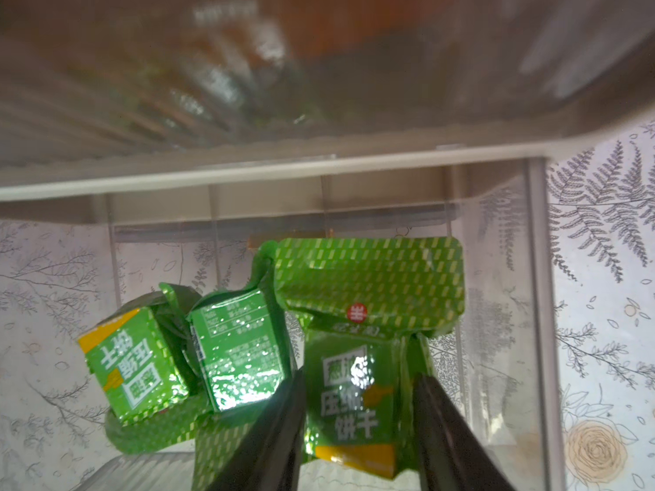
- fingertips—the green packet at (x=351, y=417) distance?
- 6 mm
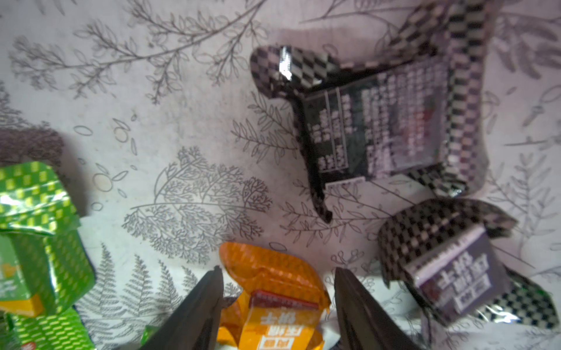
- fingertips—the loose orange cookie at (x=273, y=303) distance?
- 11 mm
